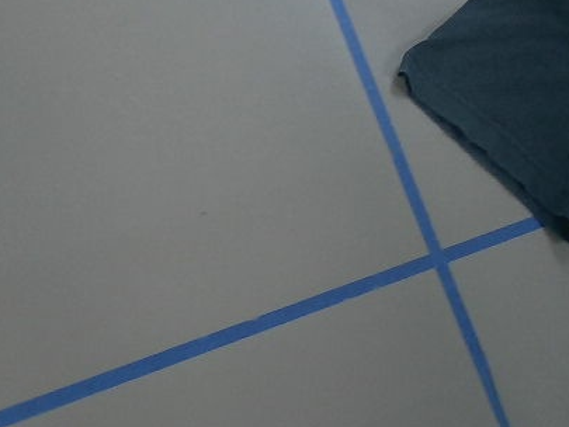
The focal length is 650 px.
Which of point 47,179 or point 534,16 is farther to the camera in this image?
point 534,16

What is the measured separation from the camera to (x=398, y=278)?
44.2 centimetres

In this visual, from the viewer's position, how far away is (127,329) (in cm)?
40.7

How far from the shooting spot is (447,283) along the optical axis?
17.57 inches

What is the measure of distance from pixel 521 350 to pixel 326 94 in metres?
0.22

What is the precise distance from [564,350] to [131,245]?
0.988 feet

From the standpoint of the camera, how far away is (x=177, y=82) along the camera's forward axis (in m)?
0.45

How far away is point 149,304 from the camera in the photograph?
0.41 metres

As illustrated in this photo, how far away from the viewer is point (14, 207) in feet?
1.36

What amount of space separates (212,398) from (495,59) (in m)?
0.32

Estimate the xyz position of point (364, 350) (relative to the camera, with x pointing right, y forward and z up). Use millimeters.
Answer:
(52, 426, -89)

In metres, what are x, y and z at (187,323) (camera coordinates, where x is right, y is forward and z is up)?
(-0.061, 0.414, -0.069)

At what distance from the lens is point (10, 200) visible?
1.363 ft

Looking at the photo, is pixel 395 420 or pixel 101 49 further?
pixel 101 49

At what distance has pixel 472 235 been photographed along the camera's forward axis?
0.46 m

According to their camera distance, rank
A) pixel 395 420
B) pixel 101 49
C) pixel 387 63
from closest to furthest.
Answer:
1. pixel 395 420
2. pixel 101 49
3. pixel 387 63

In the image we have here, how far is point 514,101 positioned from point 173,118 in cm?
25.4

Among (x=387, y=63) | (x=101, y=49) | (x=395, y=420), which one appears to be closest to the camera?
(x=395, y=420)

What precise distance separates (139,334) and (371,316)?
5.86 inches

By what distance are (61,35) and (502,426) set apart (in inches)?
15.50

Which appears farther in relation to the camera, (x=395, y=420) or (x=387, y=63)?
(x=387, y=63)

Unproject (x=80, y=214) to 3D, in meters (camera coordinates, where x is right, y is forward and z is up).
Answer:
(-0.129, 0.420, 0.000)

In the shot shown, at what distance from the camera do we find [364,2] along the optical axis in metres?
0.49
